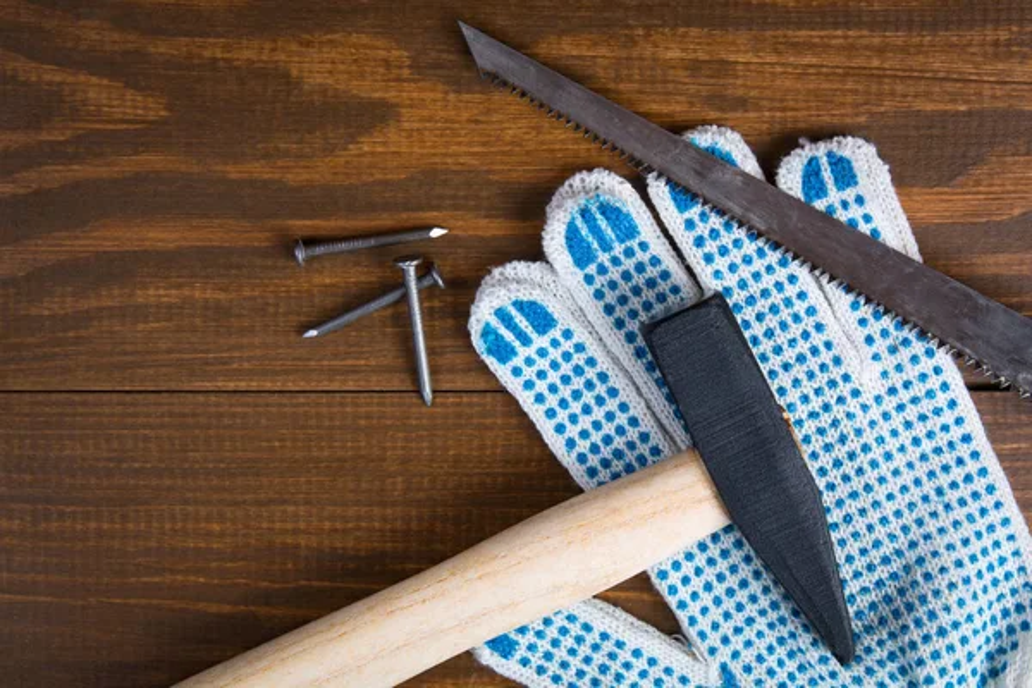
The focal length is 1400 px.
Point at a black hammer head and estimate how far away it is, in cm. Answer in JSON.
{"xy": [752, 460], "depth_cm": 38.3}
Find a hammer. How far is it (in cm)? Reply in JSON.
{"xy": [594, 534], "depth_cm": 38.1}
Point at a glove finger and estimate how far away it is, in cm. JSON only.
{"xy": [762, 296], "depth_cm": 40.8}
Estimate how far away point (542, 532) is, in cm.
38.2
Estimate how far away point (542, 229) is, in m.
0.410
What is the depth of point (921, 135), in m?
0.406
